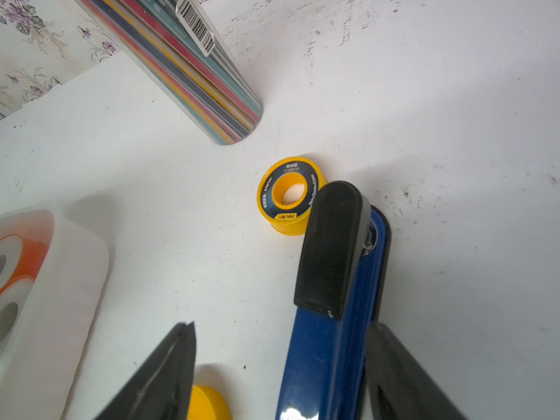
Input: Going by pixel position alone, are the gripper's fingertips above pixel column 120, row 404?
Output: yes
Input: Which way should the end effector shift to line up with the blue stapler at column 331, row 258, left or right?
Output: right
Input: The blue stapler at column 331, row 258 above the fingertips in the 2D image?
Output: yes
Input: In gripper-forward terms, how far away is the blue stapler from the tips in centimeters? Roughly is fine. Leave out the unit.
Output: 5
